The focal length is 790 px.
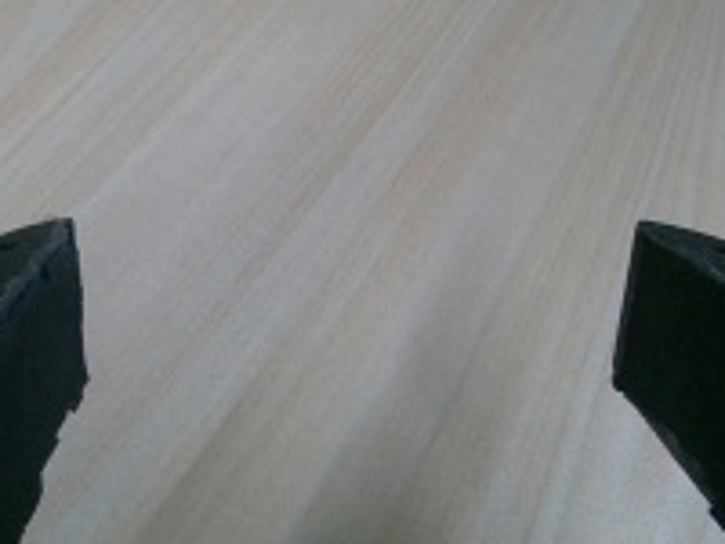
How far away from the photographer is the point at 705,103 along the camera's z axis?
19.8 centimetres

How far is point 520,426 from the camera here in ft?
0.487

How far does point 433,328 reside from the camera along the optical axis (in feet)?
0.511

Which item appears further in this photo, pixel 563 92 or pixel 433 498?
pixel 563 92

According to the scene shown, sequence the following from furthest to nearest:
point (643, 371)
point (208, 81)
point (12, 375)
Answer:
point (208, 81)
point (643, 371)
point (12, 375)

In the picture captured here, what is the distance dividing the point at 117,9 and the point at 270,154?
0.058 metres

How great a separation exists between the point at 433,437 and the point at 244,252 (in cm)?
5.1

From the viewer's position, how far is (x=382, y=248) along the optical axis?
16.3cm

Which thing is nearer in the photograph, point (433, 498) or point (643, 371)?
point (643, 371)

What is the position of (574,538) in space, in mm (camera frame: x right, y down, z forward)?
(35, 45, 140)

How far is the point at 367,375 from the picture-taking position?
5.85 inches

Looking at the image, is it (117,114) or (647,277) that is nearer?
(647,277)

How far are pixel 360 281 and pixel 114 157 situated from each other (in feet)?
0.194

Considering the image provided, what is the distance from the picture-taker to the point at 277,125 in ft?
0.574

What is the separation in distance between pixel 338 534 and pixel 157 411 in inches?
1.48

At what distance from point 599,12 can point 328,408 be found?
133mm

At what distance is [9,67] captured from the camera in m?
0.172

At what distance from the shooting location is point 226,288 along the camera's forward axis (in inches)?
6.02

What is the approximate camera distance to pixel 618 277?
16.8cm

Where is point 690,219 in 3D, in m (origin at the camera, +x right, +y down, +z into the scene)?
(0.071, -0.012, 0.179)

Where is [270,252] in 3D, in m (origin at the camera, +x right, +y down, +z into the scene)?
(-0.019, -0.004, 0.158)

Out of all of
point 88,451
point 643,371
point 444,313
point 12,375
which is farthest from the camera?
point 444,313

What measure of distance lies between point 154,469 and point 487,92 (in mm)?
115
